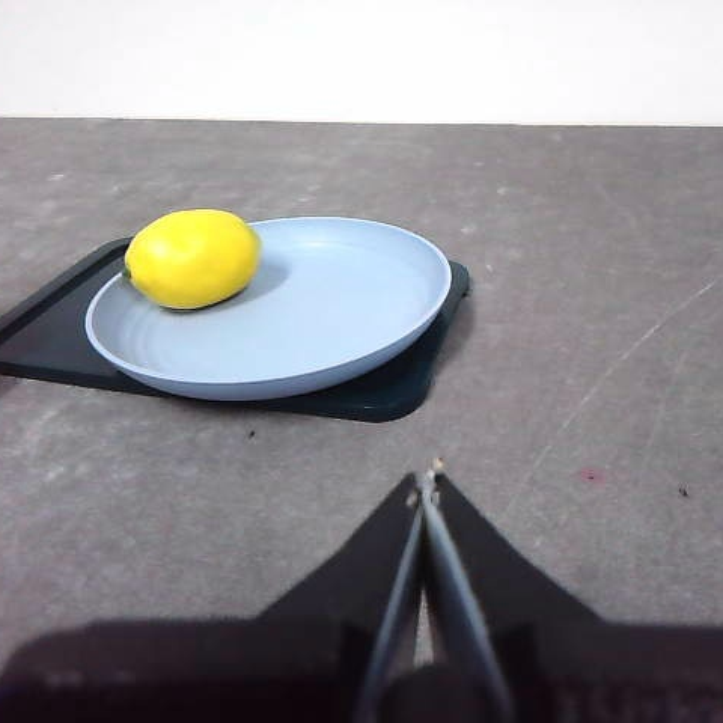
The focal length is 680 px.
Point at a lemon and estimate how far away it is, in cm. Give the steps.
Location: (195, 256)
Opposite edges: (192, 210), (192, 309)
Apparent span = 309 − 210 = 99 px
Actual span ≈ 5.8 cm
Distance = focal length × actual span ÷ apparent span = 680 × 5.8 ÷ 99 = 39.8 cm
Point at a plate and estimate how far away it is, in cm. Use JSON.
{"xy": [339, 309], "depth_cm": 40.3}
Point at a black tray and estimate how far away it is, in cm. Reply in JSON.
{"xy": [36, 323], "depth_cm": 41.4}
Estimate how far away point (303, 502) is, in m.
0.289
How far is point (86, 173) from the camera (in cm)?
65.8
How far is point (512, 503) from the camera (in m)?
0.282
